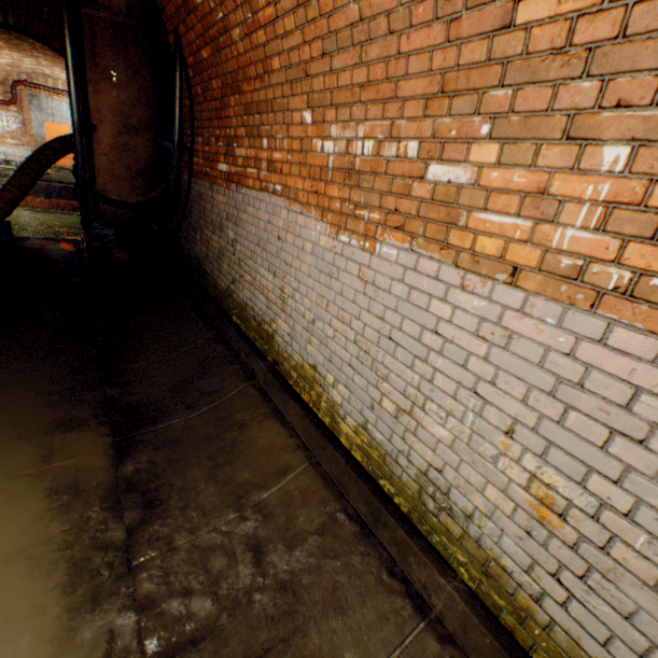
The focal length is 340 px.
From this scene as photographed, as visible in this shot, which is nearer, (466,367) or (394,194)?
(466,367)

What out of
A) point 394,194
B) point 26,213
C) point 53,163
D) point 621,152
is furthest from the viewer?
point 26,213

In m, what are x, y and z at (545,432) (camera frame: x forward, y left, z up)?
(1.45, -0.91, -0.44)

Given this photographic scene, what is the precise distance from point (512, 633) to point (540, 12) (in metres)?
2.65

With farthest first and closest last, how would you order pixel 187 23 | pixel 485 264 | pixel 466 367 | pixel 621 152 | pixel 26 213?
1. pixel 26 213
2. pixel 187 23
3. pixel 466 367
4. pixel 485 264
5. pixel 621 152

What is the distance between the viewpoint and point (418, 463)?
2.07 meters

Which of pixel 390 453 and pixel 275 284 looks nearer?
pixel 390 453

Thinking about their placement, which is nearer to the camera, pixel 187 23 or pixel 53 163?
pixel 187 23

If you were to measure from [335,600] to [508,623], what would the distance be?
3.06ft

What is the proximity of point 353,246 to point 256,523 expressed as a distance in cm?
210

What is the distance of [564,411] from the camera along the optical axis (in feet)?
4.54

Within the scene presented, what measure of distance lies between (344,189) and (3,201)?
8812 mm

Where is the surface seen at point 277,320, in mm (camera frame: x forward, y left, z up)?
(3460, 521, 87)

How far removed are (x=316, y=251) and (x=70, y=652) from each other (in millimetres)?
2857

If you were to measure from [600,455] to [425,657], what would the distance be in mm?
1401

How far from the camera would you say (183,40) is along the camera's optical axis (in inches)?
158

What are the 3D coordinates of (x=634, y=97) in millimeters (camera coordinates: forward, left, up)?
(1081, -955, 723)

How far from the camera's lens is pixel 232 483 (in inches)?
110

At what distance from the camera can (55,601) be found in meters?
2.07

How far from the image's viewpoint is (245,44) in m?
2.99

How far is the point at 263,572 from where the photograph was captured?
7.30ft

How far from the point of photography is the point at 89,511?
2607mm

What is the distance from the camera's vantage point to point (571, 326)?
1.33m
